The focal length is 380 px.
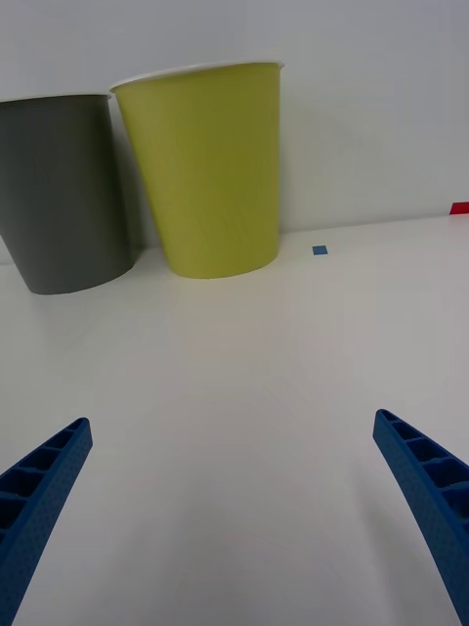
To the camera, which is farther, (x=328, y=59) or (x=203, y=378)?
(x=328, y=59)

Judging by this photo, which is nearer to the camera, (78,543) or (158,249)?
(78,543)

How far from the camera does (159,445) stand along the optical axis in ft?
0.81

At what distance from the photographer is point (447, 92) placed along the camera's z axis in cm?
53.3

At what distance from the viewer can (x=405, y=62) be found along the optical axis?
51.6 cm

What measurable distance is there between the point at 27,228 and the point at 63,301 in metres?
0.10

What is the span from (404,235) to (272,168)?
22.6 cm

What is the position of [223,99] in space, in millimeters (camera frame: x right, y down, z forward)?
(-10, -217, 384)

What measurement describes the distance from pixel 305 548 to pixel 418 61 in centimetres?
60.5

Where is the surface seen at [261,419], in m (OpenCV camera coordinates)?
(0.019, 0.070, 0.255)

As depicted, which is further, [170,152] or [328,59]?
[328,59]

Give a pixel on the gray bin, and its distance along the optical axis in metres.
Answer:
(63, 206), 0.463 metres

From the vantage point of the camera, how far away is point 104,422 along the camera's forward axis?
273 mm

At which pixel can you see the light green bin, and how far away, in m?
[209,167], 0.421 m

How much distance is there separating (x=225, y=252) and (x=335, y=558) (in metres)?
0.36

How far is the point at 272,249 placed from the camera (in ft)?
1.69

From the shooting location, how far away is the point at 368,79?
0.53 metres

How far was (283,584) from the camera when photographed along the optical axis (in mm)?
164

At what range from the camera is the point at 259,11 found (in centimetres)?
49.2
